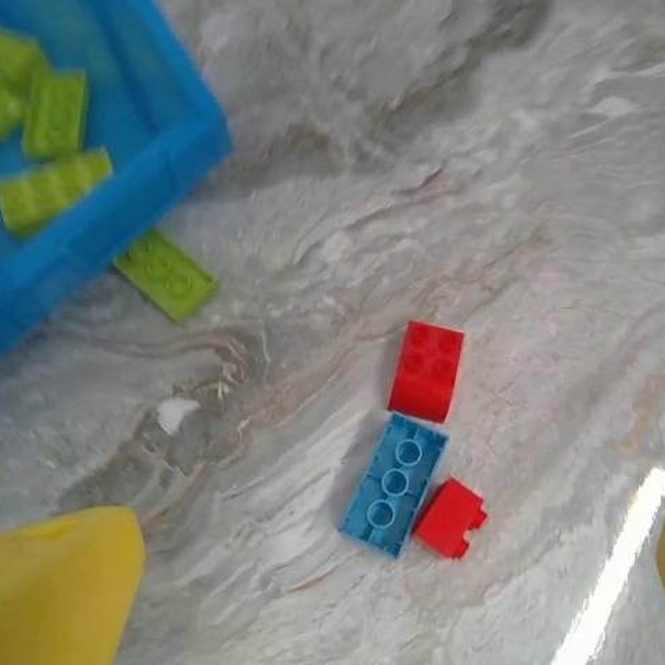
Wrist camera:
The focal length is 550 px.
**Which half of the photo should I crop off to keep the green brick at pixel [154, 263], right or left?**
Right.

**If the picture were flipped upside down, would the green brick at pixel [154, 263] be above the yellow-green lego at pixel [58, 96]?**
Yes.

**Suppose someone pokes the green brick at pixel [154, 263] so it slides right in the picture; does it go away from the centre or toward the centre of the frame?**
Toward the centre.

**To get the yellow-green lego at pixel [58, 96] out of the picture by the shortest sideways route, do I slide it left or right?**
Left.

